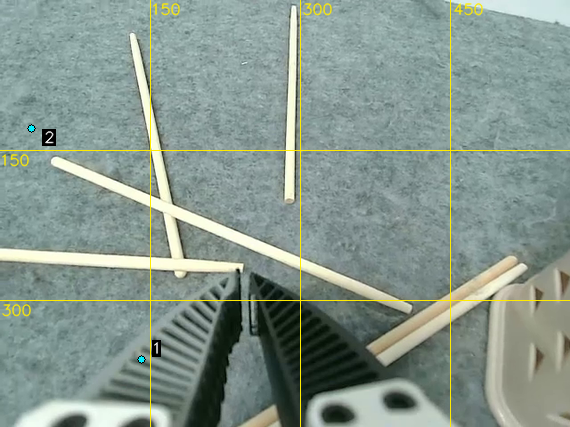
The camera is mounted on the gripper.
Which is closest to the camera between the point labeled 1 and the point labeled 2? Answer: point labeled 1
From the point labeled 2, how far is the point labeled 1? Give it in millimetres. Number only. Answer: 197
